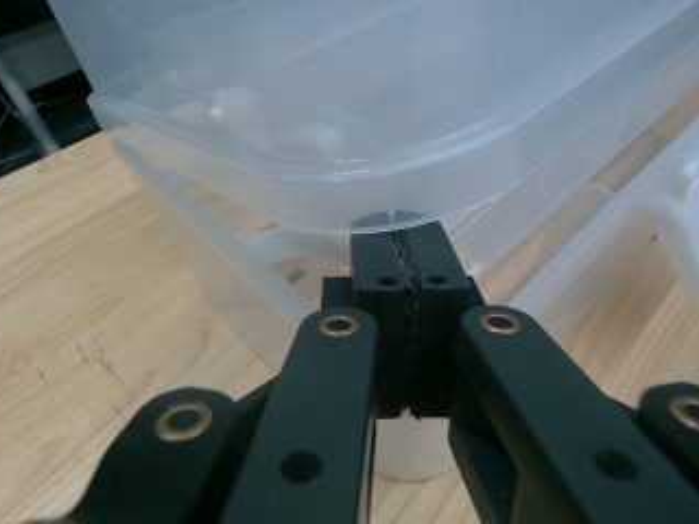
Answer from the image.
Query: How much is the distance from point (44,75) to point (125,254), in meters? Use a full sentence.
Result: The real-world distance between point (44,75) and point (125,254) is approximately 1.440 m.
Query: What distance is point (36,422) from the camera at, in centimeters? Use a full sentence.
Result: From the viewpoint of this photo, point (36,422) is 22.4 cm away.
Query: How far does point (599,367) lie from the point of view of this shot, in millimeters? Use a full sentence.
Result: In camera coordinates, point (599,367) has a depth of 219 mm.
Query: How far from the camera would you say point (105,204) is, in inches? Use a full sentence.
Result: The distance from the camera to point (105,204) is 13.2 in.
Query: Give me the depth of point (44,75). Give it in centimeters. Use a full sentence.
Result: From the viewpoint of this photo, point (44,75) is 139.9 cm away.
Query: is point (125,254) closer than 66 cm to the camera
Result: yes
